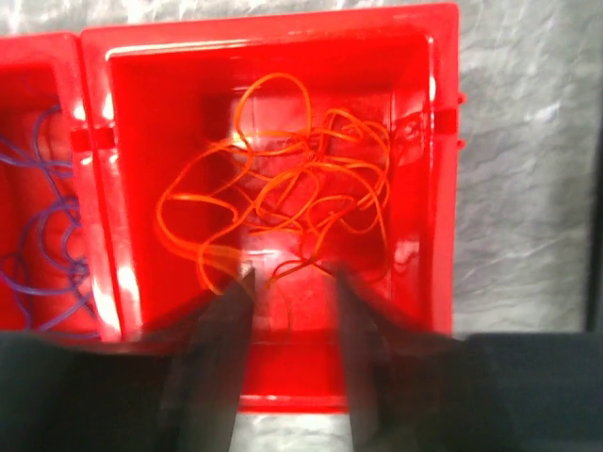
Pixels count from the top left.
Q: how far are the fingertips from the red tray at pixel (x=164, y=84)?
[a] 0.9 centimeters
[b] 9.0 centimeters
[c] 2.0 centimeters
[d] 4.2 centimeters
b
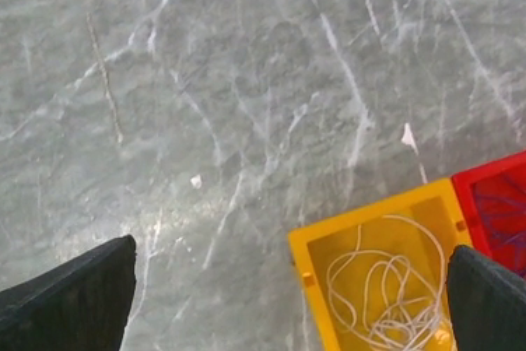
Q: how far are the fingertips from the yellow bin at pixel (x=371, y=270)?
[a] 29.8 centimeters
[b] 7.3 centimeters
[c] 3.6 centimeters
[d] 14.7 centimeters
a
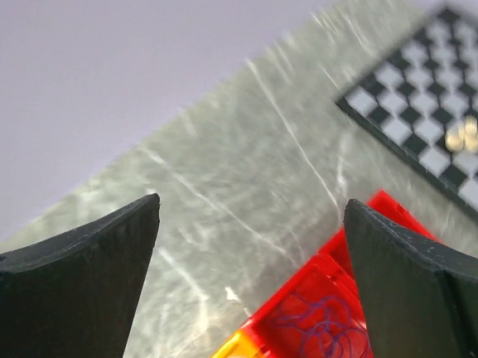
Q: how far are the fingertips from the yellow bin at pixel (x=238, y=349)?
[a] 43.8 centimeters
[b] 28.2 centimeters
b
